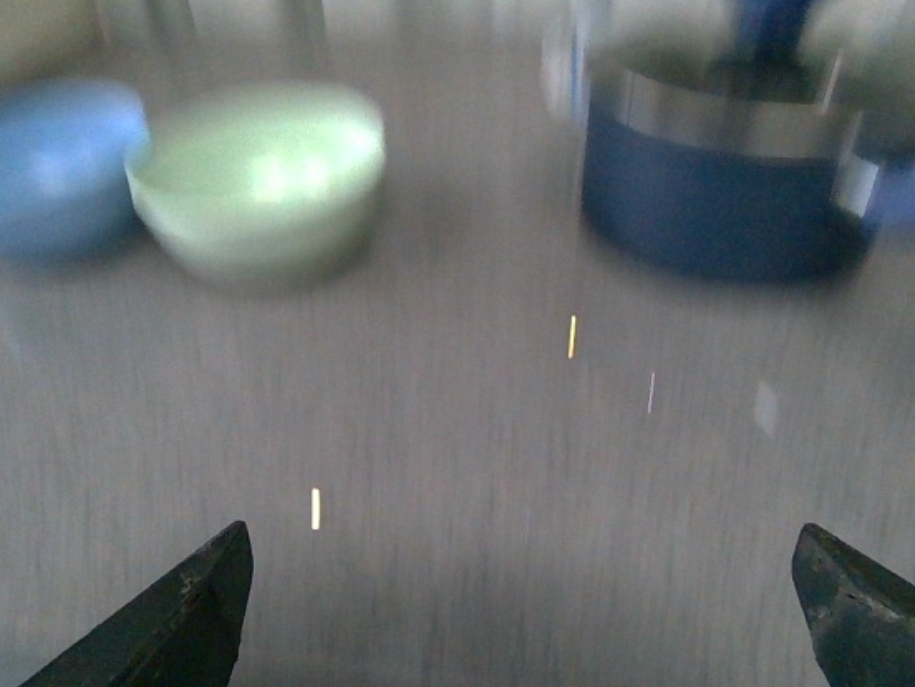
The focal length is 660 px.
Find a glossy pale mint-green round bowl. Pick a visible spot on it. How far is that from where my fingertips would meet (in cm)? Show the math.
Where the fingertips would meet: at (506, 539), depth ≈ 10.0 cm
Glossy pale mint-green round bowl: at (257, 180), depth ≈ 40.2 cm
Forward = object depth - fingertip depth = 40.2 - 10.0 = 30.2 cm
Right of the fingertips ≈ -12.8 cm
Down from the fingertips ≈ -15.2 cm
Distance = √(forward² + right² + down²) = √(30.2² + (-12.8)² + (-15.2)²) = 36.2 cm
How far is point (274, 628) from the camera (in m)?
0.217
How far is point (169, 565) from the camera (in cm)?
23.5
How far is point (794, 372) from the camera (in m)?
0.292
